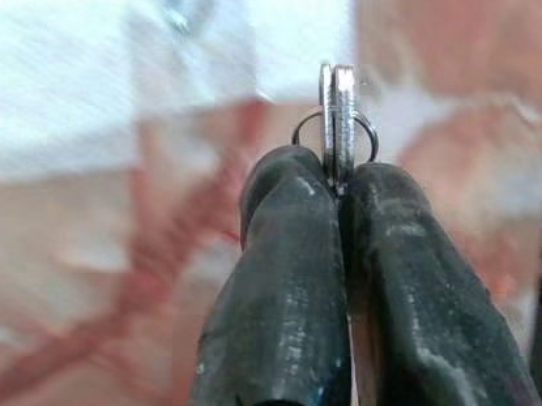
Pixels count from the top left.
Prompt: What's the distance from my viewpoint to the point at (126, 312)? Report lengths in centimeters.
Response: It's about 15.0 centimeters away.

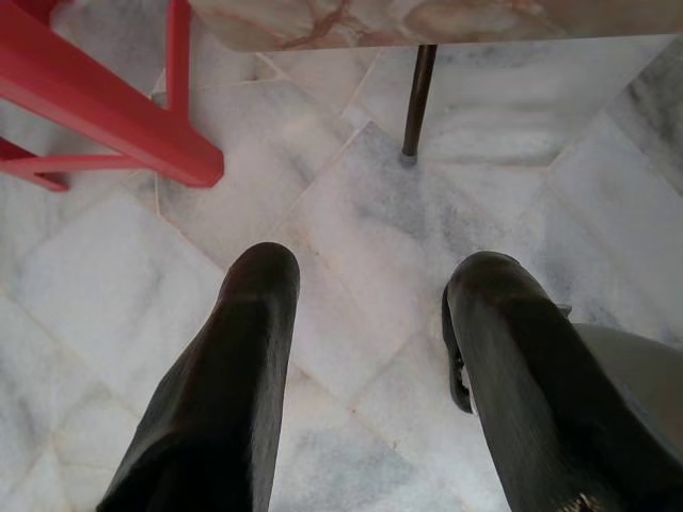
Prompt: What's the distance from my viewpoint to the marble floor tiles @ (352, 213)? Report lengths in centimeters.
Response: It's about 65.6 centimeters away.

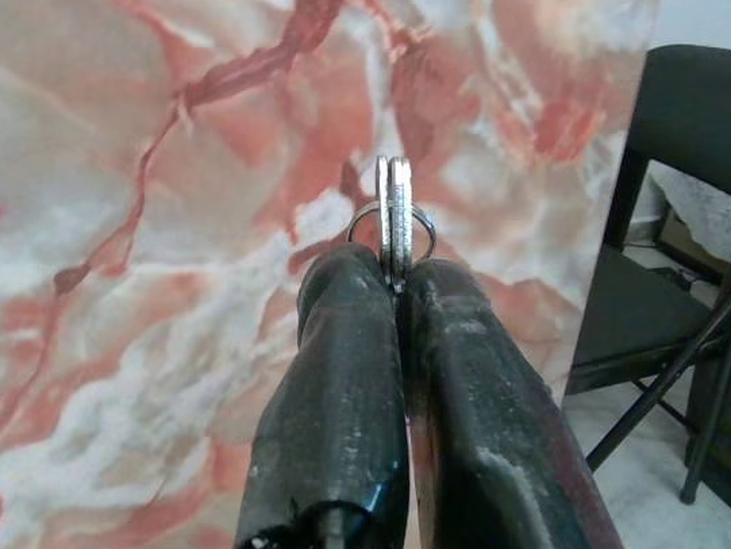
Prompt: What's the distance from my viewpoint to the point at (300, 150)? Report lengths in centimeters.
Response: It's about 21.8 centimeters away.

